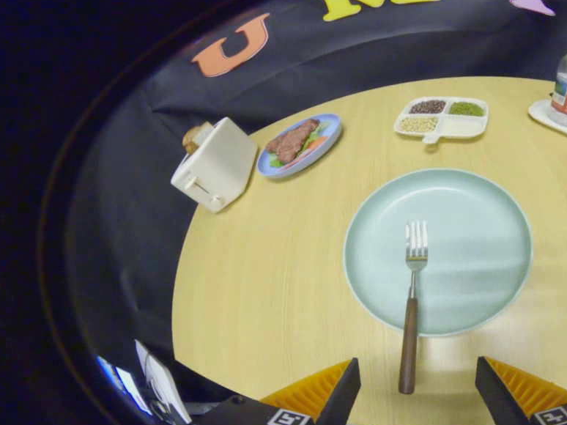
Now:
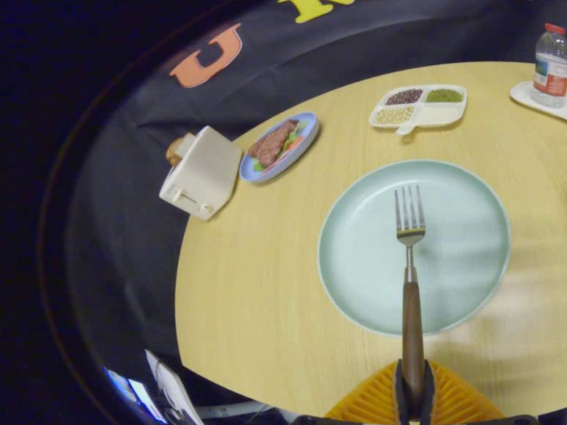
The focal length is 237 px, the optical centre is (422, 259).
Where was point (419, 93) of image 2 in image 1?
[442, 104]
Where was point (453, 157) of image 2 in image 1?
[476, 169]
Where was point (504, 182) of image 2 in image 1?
[523, 195]
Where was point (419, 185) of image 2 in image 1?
[445, 193]
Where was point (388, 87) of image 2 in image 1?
[412, 96]
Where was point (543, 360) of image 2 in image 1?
[555, 361]
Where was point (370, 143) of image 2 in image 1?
[394, 149]
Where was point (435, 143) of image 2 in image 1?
[459, 154]
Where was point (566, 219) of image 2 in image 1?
out of view
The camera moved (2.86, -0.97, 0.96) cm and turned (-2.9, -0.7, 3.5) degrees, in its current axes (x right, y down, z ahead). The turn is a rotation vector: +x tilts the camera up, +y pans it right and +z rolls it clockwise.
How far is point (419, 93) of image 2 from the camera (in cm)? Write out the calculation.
In image 1: (442, 104)
Lens distortion: too large to triangulate
Estimated depth ≈ 33.6 cm
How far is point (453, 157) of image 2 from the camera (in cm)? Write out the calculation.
In image 1: (476, 169)
Lens distortion: too large to triangulate
Estimated depth ≈ 28.3 cm
